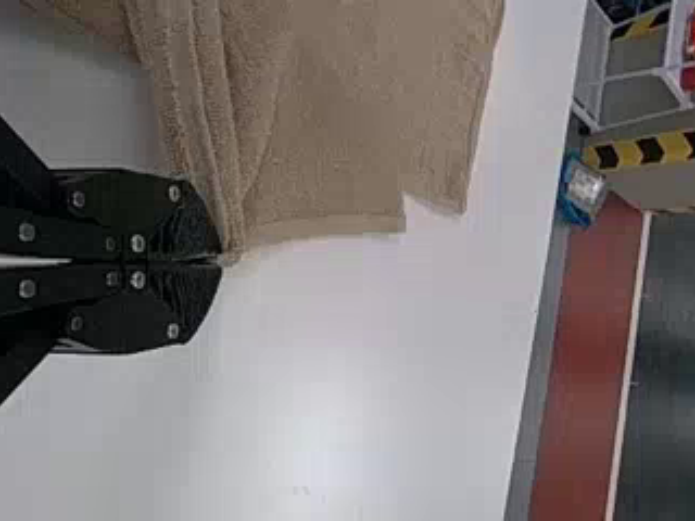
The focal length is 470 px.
In this picture, how far from the camera is the point at 261,387?
1: 0.3 meters 2: 0.1 meters 3: 0.2 meters
=> 1: 0.3 meters
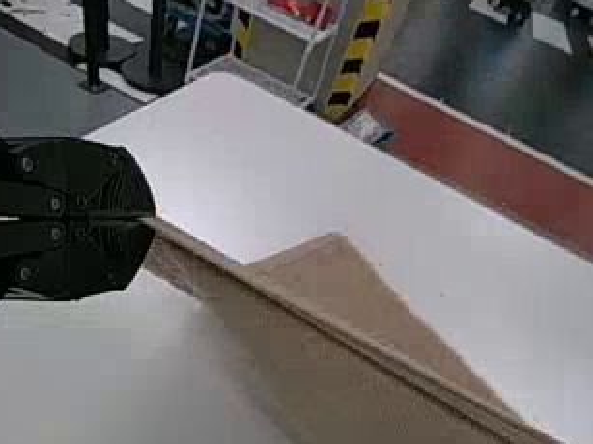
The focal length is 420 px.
In this picture, how far from the camera is the point at 238,244?
1: 4.1 meters 2: 1.9 meters 3: 0.4 meters 4: 0.9 meters
=> 3: 0.4 meters
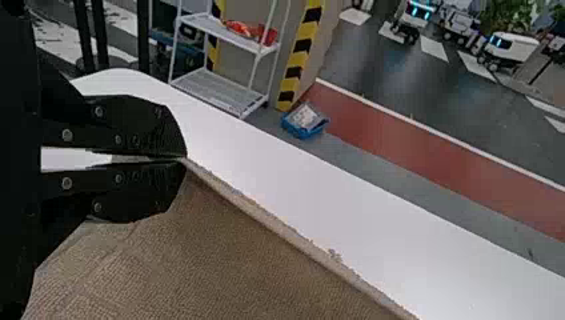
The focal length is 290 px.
In this picture, how far from the camera is the point at 288,178?
1: 0.7 meters 2: 0.3 meters
=> 2: 0.3 meters
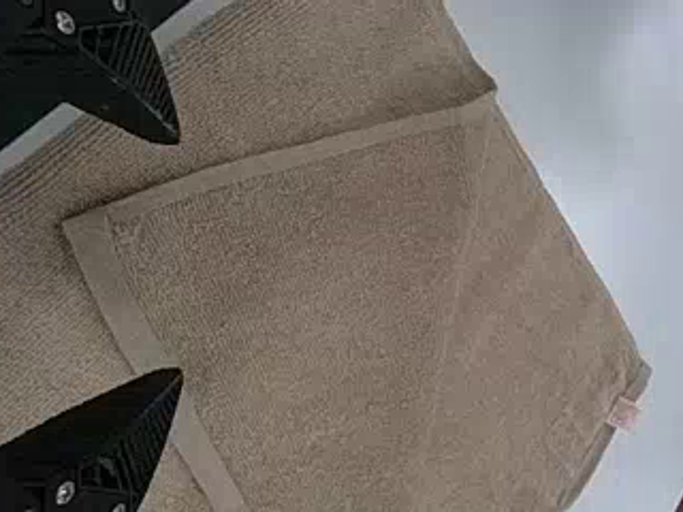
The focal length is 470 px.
In this picture, how far from the camera is the point at 413,472?
1: 0.1 meters 2: 0.2 meters 3: 0.3 meters 4: 0.5 meters
=> 3: 0.3 meters
